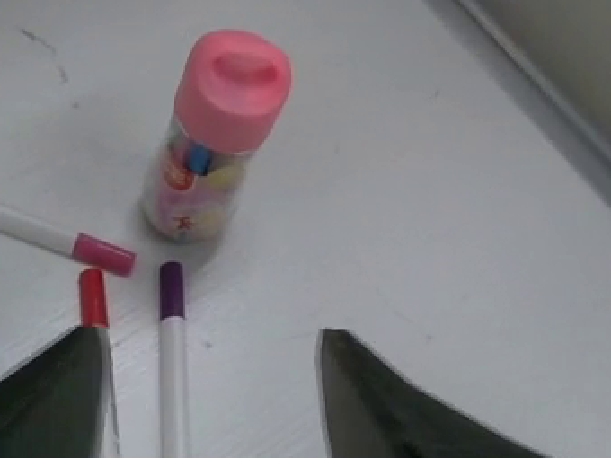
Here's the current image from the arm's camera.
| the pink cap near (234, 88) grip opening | 3.9 centimetres |
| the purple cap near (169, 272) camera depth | 35.6 centimetres |
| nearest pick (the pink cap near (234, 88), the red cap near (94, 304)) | the pink cap |
